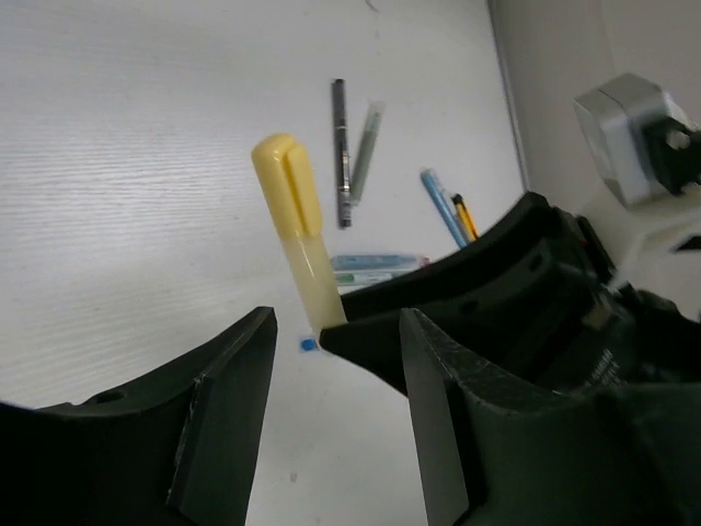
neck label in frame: N
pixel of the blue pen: (440, 205)
